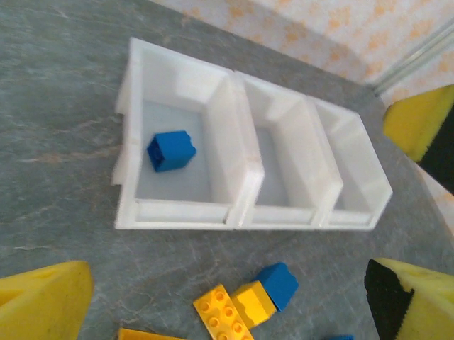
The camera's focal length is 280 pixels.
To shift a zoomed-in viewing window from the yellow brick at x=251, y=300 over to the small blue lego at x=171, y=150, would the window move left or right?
left

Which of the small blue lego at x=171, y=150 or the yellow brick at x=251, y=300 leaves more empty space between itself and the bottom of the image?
the small blue lego

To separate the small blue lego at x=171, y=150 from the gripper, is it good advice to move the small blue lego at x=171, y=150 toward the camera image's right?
no

